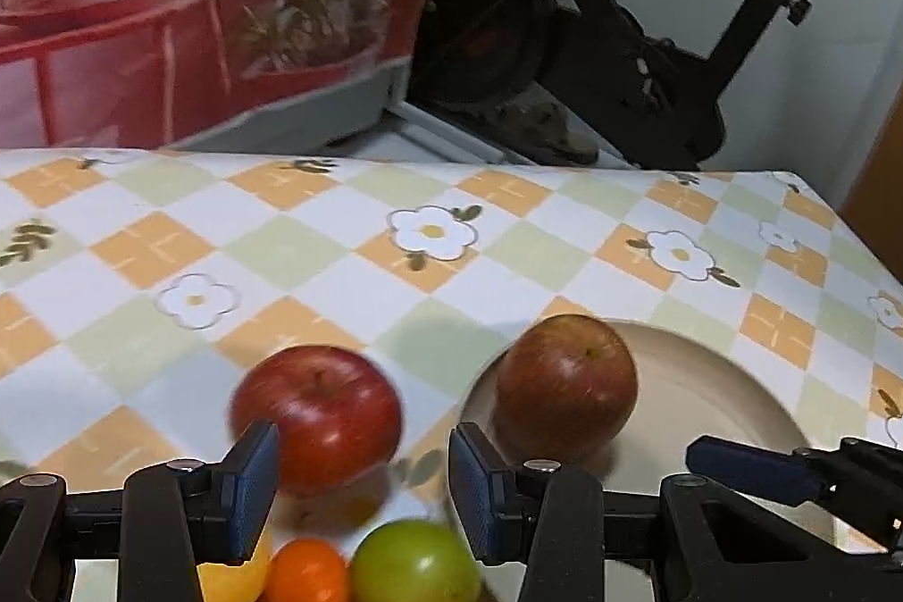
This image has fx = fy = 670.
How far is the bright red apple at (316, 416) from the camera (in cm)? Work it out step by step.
Actual size ~ 5.7 cm
Endpoints: (280, 351), (352, 481)
Apparent size = sqrt((352 - 280)**2 + (481 - 351)**2) = 149 px
Distance = focal length * actual size / apparent size = 670 * 5.7 / 149 = 25.6 cm
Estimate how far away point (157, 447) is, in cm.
28.0
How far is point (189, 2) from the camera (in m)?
0.860
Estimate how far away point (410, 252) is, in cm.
40.3
